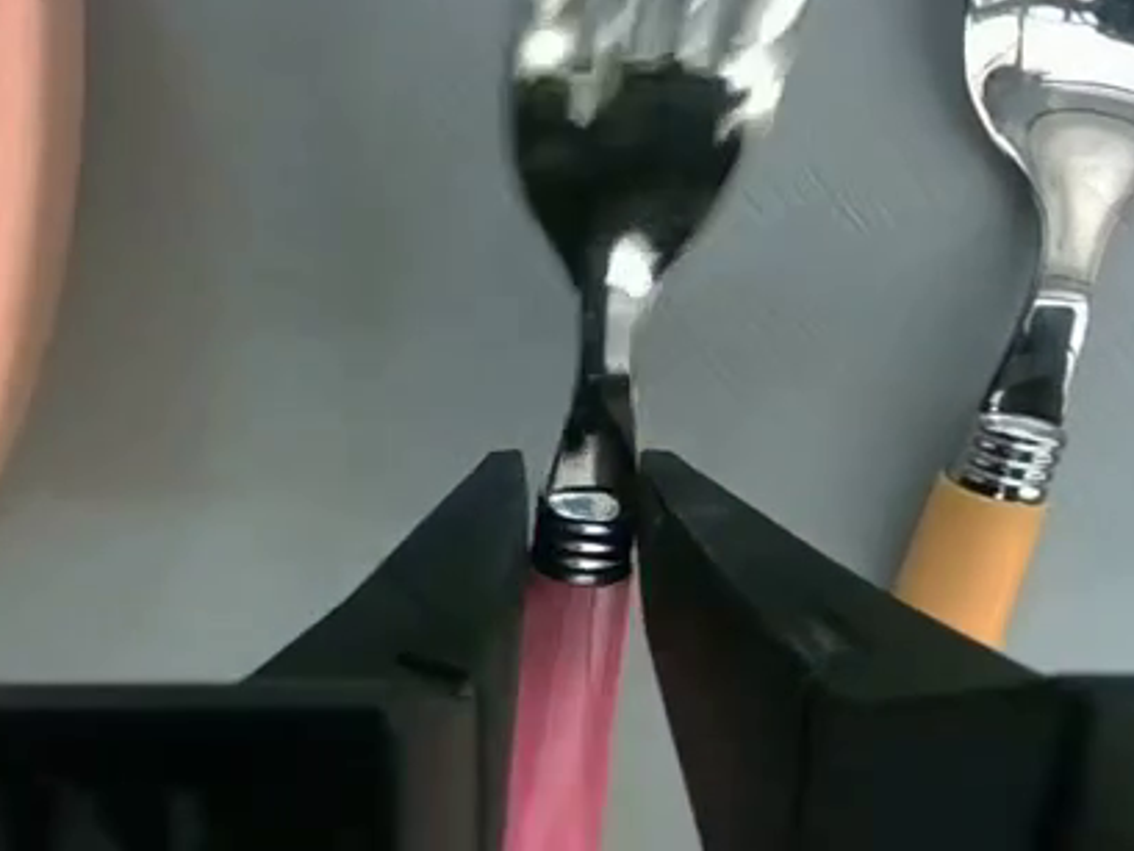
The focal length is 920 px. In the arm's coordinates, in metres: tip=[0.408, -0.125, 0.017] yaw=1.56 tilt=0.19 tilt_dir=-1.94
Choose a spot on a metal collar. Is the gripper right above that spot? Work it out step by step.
Metal collar: pixel (578, 528)
Going straight down, the gripper lands at: (614, 505)
Offset right in the image ≈ -0.004 m
Offset up in the image ≈ 0.001 m
Image right, in the arm's axes = (cos(yaw), sin(yaw)) = (cos(1.56), sin(1.56)) = (0.011, 1.000)
Image up, in the arm's axes = (-sin(yaw), cos(yaw)) = (-1.000, 0.011)
Move = offset right × image right + offset up × image up = -0.004 × (0.011, 1.000) + 0.001 × (-1.000, 0.011) = (-0.001, -0.004) m
Target = tip + move = (0.408, -0.125) + (-0.001, -0.004) = (0.407, -0.129) m
Distance to move = √((-0.001)² + (-0.004)²) = 0.004 m
Lined up (within 0.02 m)? 0.004 < 0.02, so yes
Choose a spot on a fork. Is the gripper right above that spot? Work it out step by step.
Fork: pixel (644, 45)
Going straight down, the gripper lands at: (614, 505)
Offset right in the image ≈ 0.000 m
Offset up in the image ≈ 0.053 m
Image right, in the arm's axes = (cos(yaw), sin(yaw)) = (cos(1.56), sin(1.56)) = (0.011, 1.000)
Image up, in the arm's axes = (-sin(yaw), cos(yaw)) = (-1.000, 0.011)
Move = offset right × image right + offset up × image up = 0.000 × (0.011, 1.000) + 0.053 × (-1.000, 0.011) = (-0.053, 0.001) m
Target = tip + move = (0.408, -0.125) + (-0.053, 0.001) = (0.355, -0.124) m
Distance to move = √((-0.053)² + 0.001²) = 0.053 m
Lined up (within 0.02 m)? 0.053 ≥ 0.02, so no
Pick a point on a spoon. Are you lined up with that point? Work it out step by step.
Spoon: pixel (1118, 45)
Going straight down, the gripper lands at: (614, 505)
Offset right in the image ≈ 0.055 m
Offset up in the image ≈ 0.054 m
Image right, in the arm's axes = (cos(yaw), sin(yaw)) = (cos(1.56), sin(1.56)) = (0.011, 1.000)
Image up, in the arm's axes = (-sin(yaw), cos(yaw)) = (-1.000, 0.011)
Move = offset right × image right + offset up × image up = 0.055 × (0.011, 1.000) + 0.054 × (-1.000, 0.011) = (-0.053, 0.056) m
Target = tip + move = (0.408, -0.125) + (-0.053, 0.056) = (0.355, -0.069) m
Distance to move = √((-0.053)² + 0.056²) = 0.077 m
Lined up (within 0.02 m)? 0.077 ≥ 0.02, so no
